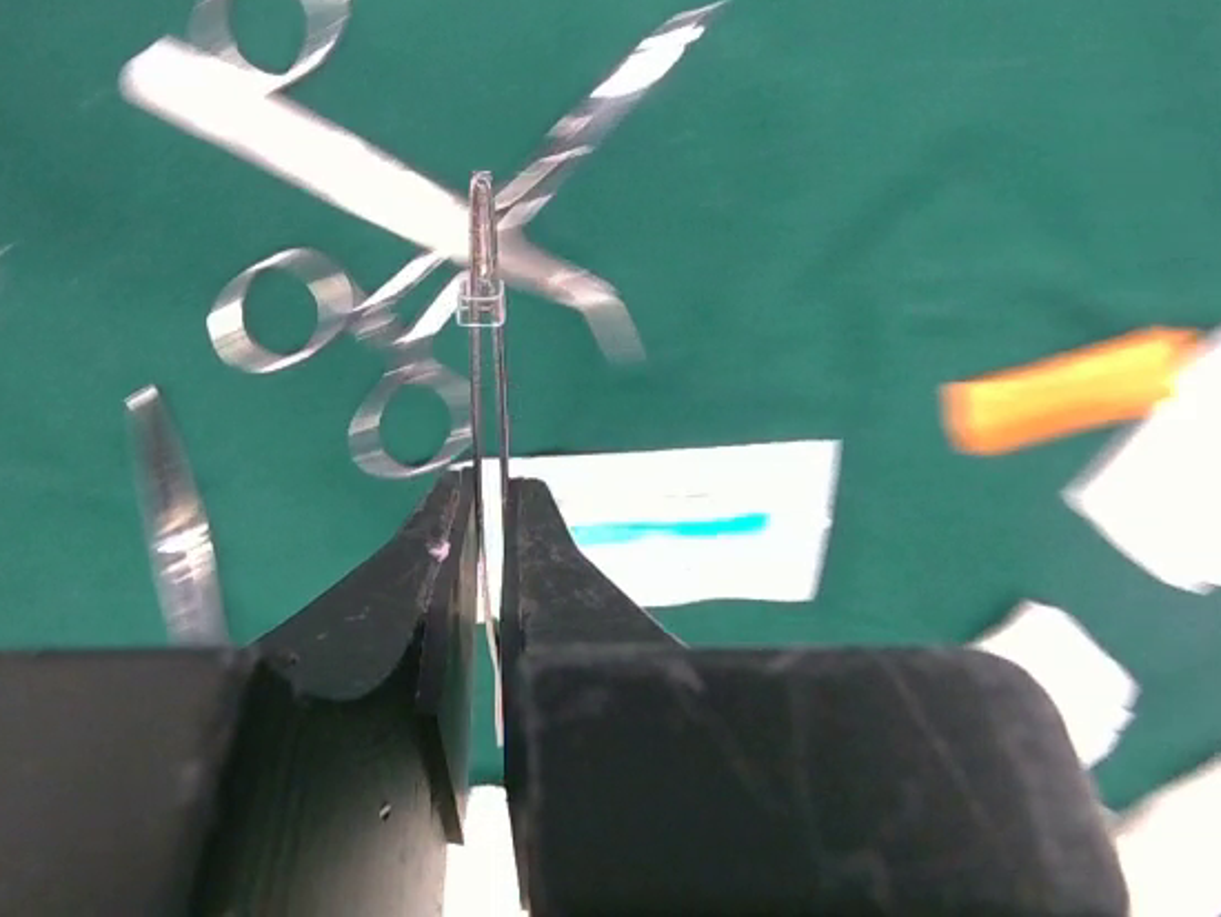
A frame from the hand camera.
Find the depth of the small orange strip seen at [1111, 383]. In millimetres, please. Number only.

227

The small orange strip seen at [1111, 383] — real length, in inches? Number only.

2.6

